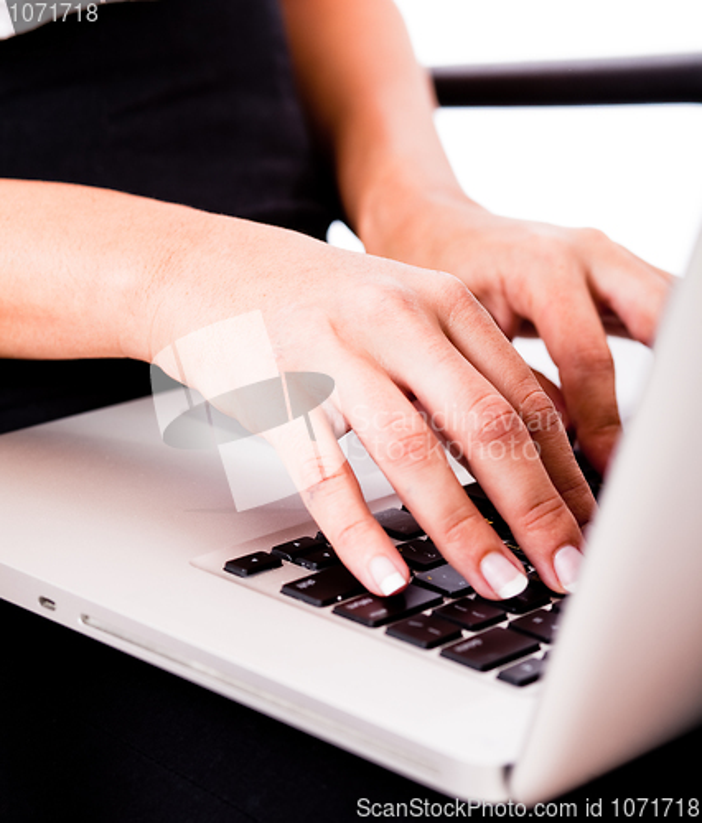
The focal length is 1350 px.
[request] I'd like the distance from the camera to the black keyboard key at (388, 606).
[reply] roughly 15.8 inches
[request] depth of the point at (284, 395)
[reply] roughly 18.1 inches
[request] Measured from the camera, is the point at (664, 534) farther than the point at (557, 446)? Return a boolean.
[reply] false
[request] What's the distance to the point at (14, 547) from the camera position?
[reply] roughly 18.0 inches
